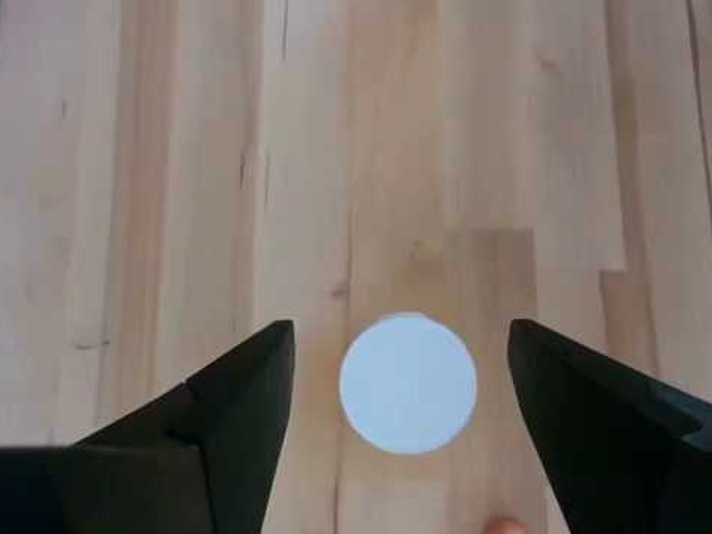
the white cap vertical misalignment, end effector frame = 33 mm down
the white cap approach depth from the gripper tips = 42 mm
